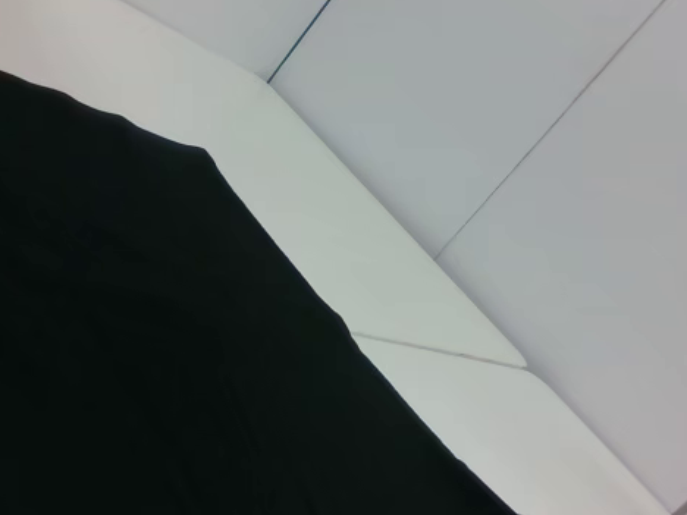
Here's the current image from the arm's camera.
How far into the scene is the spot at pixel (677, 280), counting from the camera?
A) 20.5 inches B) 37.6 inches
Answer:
B) 37.6 inches
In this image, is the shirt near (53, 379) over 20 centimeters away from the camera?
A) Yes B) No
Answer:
A) Yes
